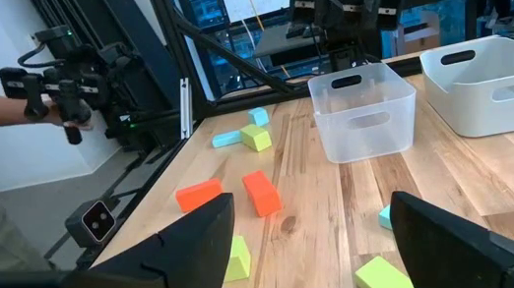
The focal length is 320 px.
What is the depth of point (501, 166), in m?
0.372
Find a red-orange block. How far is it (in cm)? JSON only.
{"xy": [261, 189], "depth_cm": 40.4}
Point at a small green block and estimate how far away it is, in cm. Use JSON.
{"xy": [238, 266], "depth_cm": 31.2}
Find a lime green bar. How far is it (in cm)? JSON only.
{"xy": [383, 282], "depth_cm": 26.0}
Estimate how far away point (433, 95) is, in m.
0.530
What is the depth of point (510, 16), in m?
2.688
